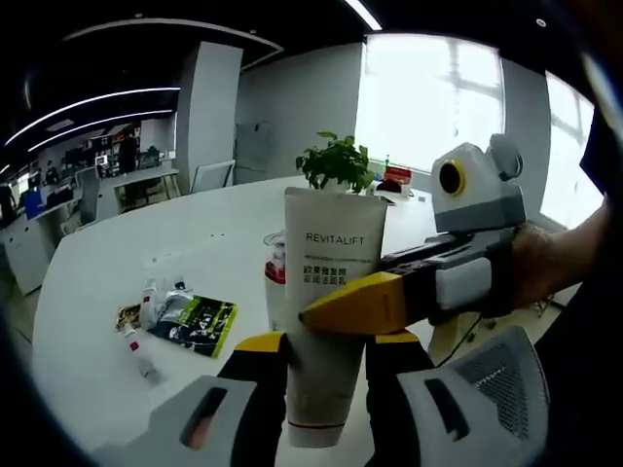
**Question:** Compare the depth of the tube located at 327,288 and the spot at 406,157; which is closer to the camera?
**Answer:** the tube located at 327,288

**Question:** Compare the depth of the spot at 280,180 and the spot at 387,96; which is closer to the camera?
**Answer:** the spot at 280,180

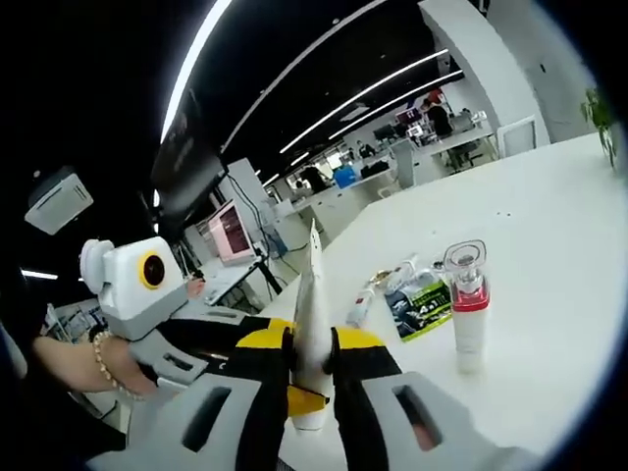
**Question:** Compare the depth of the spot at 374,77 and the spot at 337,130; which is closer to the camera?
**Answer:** the spot at 374,77

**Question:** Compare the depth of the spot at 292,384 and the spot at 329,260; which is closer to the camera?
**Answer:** the spot at 292,384

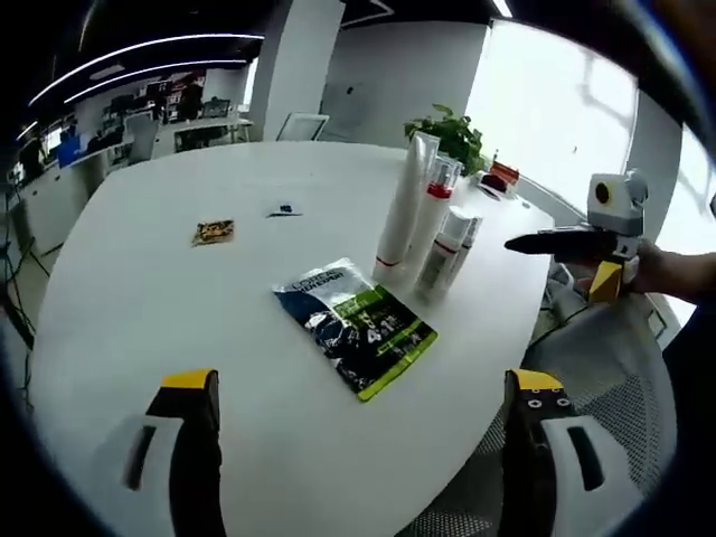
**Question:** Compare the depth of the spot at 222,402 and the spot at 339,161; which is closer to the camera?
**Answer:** the spot at 222,402

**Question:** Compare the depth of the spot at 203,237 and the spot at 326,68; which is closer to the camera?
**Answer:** the spot at 203,237

